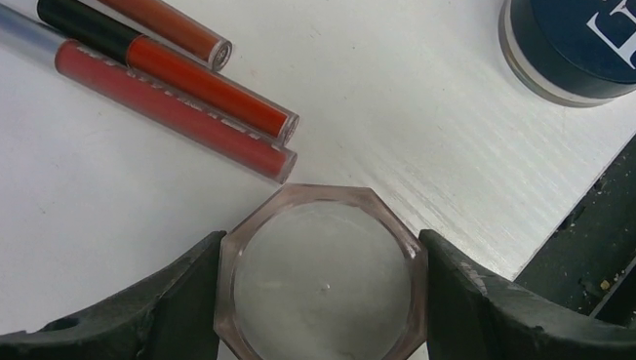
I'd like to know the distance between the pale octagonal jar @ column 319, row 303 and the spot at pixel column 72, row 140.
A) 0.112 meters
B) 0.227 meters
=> A)
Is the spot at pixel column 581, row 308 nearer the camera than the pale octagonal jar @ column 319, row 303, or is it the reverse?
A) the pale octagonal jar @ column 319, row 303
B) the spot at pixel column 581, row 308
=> A)
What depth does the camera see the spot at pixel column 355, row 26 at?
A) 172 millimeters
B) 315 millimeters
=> A)
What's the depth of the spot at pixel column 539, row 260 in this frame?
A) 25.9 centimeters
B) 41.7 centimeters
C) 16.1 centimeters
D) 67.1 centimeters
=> C)
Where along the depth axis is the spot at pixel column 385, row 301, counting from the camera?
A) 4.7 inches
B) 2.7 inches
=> A)
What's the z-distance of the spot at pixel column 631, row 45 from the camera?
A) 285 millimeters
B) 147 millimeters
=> B)
